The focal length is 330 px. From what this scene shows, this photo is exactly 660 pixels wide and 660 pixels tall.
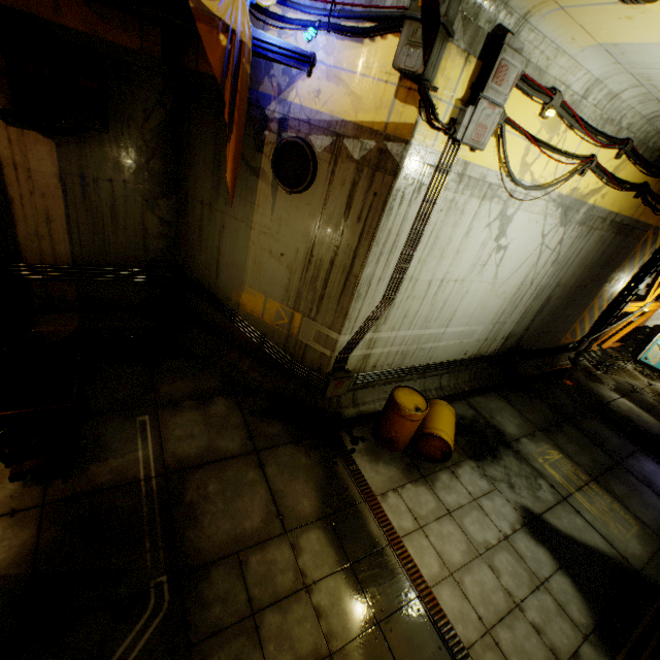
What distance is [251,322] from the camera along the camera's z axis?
713cm

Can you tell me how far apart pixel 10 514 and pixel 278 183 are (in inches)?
237

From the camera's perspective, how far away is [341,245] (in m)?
5.55

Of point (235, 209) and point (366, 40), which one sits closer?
point (366, 40)

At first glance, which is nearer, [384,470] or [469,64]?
[469,64]

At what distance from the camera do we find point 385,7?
4035mm

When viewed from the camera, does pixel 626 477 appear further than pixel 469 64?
Yes

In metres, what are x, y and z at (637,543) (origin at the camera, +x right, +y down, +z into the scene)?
(6.27, 4.36, 6.73)

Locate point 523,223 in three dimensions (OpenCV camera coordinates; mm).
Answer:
(3978, -2196, 6789)

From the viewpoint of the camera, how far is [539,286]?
8.73m

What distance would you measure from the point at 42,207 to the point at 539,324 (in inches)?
494

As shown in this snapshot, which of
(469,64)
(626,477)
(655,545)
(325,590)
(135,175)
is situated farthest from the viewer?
(626,477)

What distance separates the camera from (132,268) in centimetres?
706

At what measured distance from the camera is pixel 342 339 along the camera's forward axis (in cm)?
635

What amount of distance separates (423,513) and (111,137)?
8.62m

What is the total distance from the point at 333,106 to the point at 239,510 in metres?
6.23

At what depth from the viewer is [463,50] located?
4125 mm

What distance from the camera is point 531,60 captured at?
4.64 metres

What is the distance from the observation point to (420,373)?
8.56m

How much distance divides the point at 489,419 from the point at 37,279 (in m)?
10.8

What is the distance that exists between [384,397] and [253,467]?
3.64 metres

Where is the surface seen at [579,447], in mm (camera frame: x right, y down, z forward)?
(6680, 3140, 8852)

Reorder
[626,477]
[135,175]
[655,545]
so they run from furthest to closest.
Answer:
[626,477] > [655,545] > [135,175]
